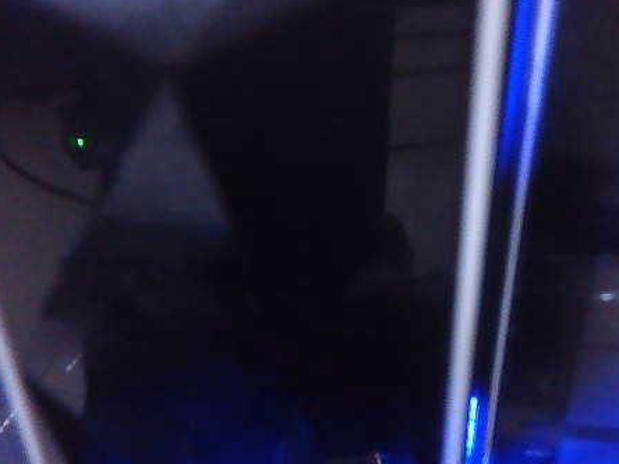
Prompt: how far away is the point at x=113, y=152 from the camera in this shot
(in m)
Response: 0.046 metres

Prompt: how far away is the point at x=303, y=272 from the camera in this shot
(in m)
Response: 0.048 metres

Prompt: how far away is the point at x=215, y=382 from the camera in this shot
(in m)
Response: 0.054 metres

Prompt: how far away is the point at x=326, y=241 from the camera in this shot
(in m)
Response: 0.047 metres

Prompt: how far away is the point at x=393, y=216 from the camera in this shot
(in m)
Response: 0.046 metres

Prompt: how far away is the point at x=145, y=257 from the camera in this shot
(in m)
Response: 0.049 metres

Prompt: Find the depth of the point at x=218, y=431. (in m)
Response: 0.056 metres

